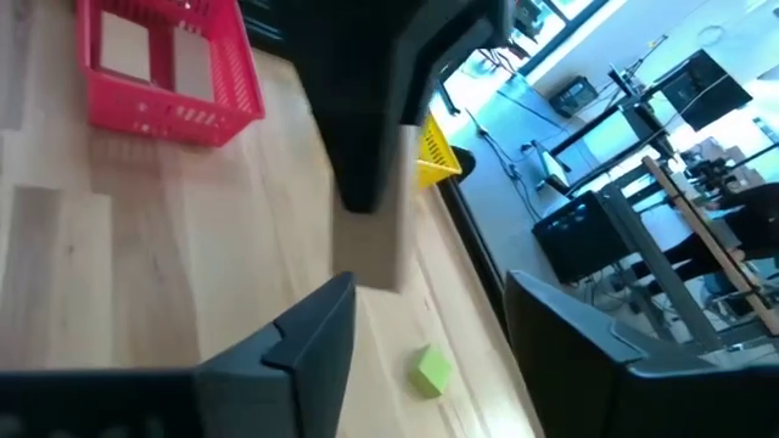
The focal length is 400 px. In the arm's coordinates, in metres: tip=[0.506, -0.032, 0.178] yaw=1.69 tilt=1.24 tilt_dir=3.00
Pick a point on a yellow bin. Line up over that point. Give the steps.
Yellow bin: pixel (440, 166)
Spot straight below the gripper: below the picture
Error right in the picture ≈ 0.137 m
Error up in the picture ≈ 0.295 m
Picture right, in the arm's axes = (cos(yaw), sin(yaw)) = (cos(1.69), sin(1.69)) = (-0.119, 0.993)
Picture up, in the arm's axes = (-sin(yaw), cos(yaw)) = (-0.993, -0.119)
Move = error right × picture right + error up × picture up = 0.137 × (-0.119, 0.993) + 0.295 × (-0.993, -0.119) = (-0.309, 0.101) m
Target = tip + move = (0.506, -0.032) + (-0.309, 0.101) = (0.197, 0.069) m
Distance to move = √((-0.309)² + 0.101²) = 0.325 m
Already lined up (within 0.02 m)? 0.325 ≥ 0.02, so no
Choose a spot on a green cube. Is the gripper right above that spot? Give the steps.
Green cube: pixel (431, 371)
Spot straight below the gripper: below the picture
Error right in the picture ≈ 0.150 m
Error up in the picture ≈ 0.079 m
Picture right, in the arm's axes = (cos(yaw), sin(yaw)) = (cos(1.69), sin(1.69)) = (-0.119, 0.993)
Picture up, in the arm's axes = (-sin(yaw), cos(yaw)) = (-0.993, -0.119)
Move = error right × picture right + error up × picture up = 0.150 × (-0.119, 0.993) + 0.079 × (-0.993, -0.119) = (-0.096, 0.140) m
Target = tip + move = (0.506, -0.032) + (-0.096, 0.140) = (0.410, 0.108) m
Distance to move = √((-0.096)² + 0.140²) = 0.170 m
Lined up (within 0.02 m)? 0.170 ≥ 0.02, so no
